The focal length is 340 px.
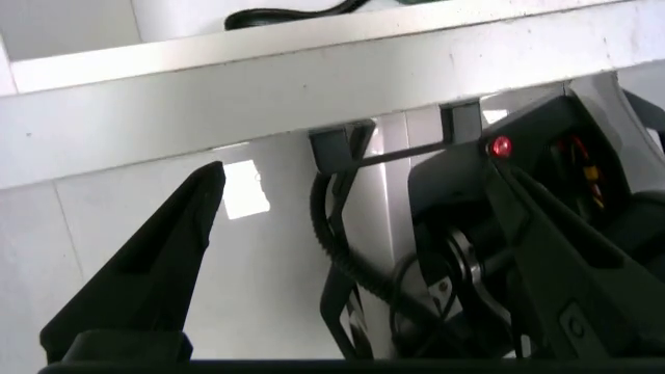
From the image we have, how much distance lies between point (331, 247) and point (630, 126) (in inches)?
17.65

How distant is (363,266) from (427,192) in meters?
0.120

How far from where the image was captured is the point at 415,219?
0.427 meters

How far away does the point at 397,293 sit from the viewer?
389 mm

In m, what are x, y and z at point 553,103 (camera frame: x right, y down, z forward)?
(0.285, -0.111, 0.435)

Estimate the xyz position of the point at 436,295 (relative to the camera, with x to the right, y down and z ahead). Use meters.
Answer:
(0.140, 0.140, 0.451)

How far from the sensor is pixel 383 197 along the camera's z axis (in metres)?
0.392

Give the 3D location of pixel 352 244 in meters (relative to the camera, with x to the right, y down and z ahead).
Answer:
(0.027, 0.067, 0.423)

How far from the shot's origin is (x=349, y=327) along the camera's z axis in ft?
1.533

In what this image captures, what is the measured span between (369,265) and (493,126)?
235mm

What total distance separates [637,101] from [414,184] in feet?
1.207

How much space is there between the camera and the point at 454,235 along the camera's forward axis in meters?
0.484

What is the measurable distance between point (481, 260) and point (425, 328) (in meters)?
0.142

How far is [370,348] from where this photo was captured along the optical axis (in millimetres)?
441

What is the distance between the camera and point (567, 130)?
45.0cm

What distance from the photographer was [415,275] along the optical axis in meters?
0.406

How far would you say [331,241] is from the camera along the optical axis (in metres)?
0.424
